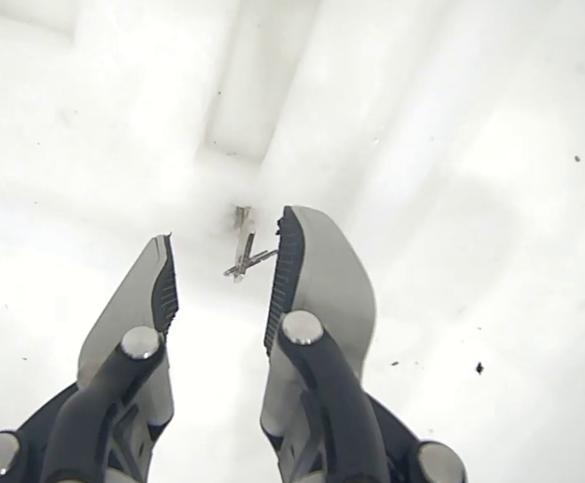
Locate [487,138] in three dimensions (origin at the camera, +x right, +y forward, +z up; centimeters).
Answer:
(7.4, 16.1, 4.0)

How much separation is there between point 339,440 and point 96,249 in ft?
0.567

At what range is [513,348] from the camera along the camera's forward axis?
0.704ft

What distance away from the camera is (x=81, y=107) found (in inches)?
5.63

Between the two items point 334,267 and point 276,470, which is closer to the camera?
point 334,267

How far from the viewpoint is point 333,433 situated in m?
0.069

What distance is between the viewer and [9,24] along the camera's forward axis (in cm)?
13.0

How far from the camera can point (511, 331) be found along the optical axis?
21.0cm

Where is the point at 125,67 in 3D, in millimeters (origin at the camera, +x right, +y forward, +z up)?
(-61, 136, 64)

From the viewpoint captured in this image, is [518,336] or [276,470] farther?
[276,470]

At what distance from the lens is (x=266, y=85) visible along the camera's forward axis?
0.457ft

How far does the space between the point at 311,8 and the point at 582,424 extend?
0.871ft

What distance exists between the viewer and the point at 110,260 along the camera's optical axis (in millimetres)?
200

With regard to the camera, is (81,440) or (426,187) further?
(426,187)

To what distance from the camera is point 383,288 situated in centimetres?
20.0

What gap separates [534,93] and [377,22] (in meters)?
0.065

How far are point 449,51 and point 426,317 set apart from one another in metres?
0.123
